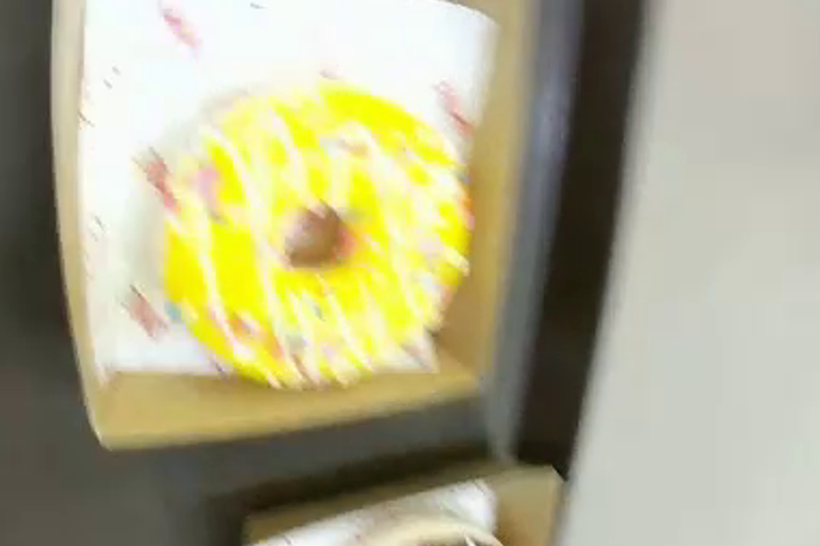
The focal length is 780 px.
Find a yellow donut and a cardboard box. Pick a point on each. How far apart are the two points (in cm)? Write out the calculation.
Yellow donut: pixel (320, 216), depth ~ 22.4 cm
Cardboard box: pixel (139, 411), depth ~ 23.3 cm
Difference in the image plane ~ 8.1 cm
Depth difference = 23.3 - 22.4 = 0.9 cm
Straight-line distance = sqrt(difference in the image plane**2 + depth difference**2) = sqrt(8.1**2 + 0.9**2) = 8.1 cm
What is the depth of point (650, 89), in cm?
28.6
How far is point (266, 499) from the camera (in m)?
0.296
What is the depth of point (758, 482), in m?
0.429
